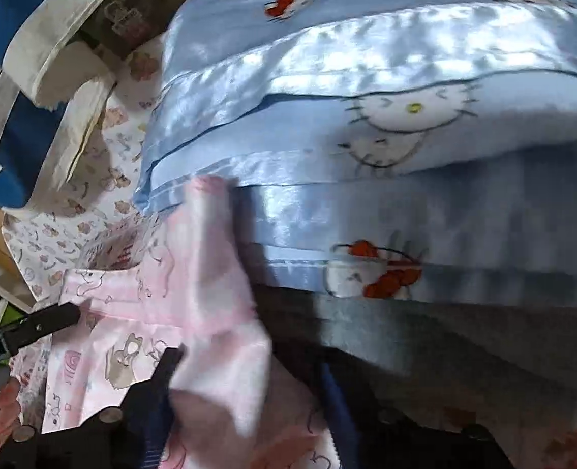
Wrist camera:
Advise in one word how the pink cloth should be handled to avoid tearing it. Gently
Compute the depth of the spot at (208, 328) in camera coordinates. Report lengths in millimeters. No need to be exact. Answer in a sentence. The distance between the lens and the spot at (208, 328) is 88mm.
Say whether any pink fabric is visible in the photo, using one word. Yes
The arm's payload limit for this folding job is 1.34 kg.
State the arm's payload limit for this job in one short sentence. The arm's payload limit is 1.34 kg.
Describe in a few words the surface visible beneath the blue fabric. A dark grey surface
